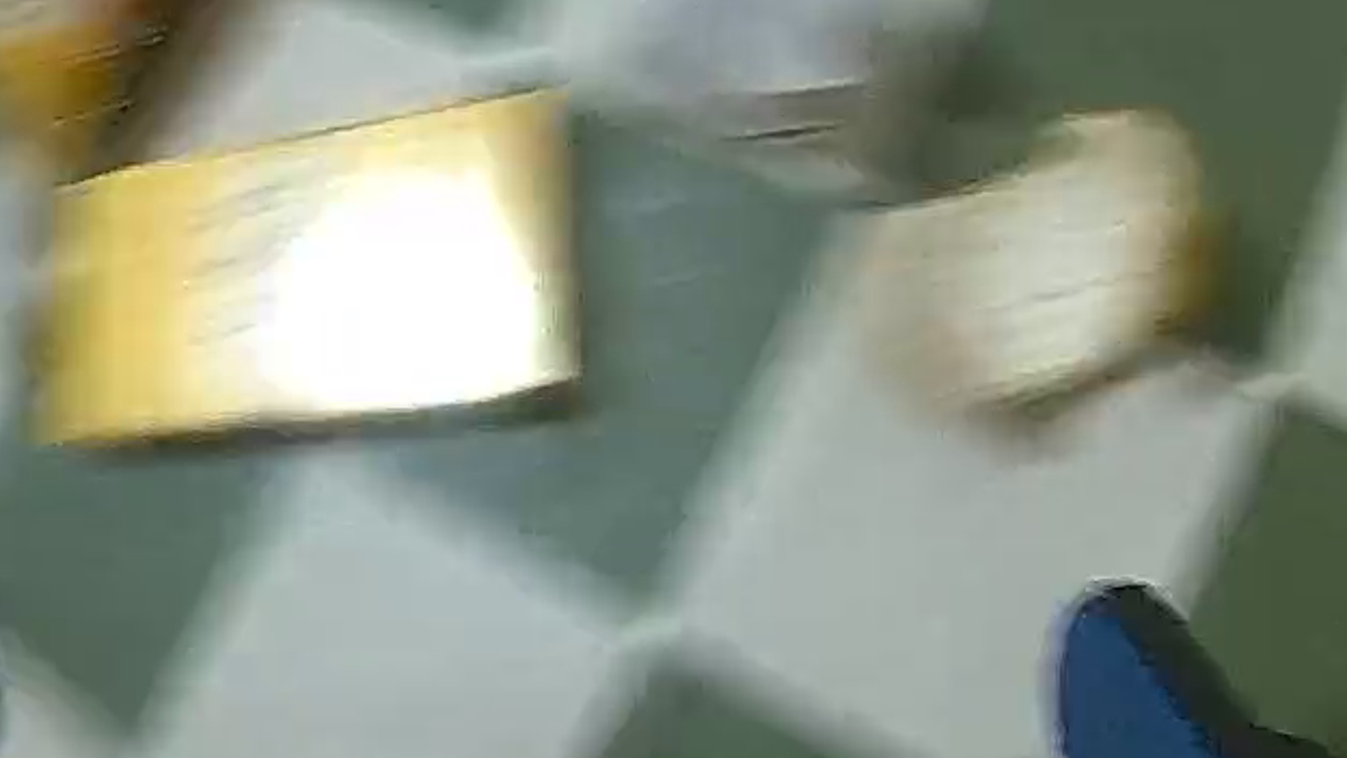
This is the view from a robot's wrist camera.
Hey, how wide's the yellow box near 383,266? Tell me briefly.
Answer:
Best guess: 5.4 cm.
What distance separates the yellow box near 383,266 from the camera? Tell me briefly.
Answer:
23.8 cm from the camera.
